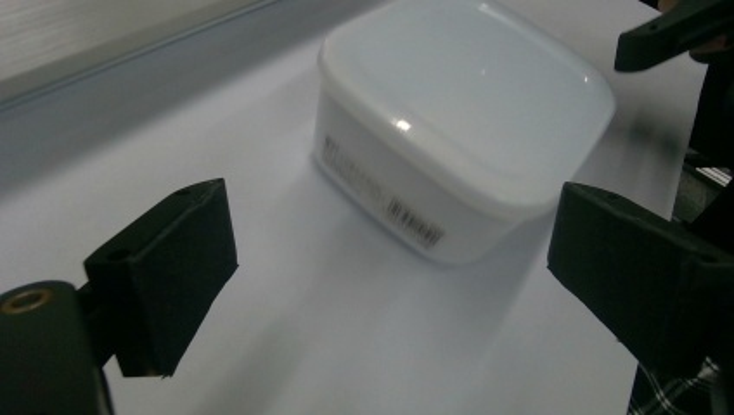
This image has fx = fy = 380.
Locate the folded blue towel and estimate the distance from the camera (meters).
The camera can't see the folded blue towel from here.
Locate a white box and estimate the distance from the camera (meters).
(459, 111), 0.153 meters
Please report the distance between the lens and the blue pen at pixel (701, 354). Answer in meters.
This image doesn't seem to have a blue pen in it.
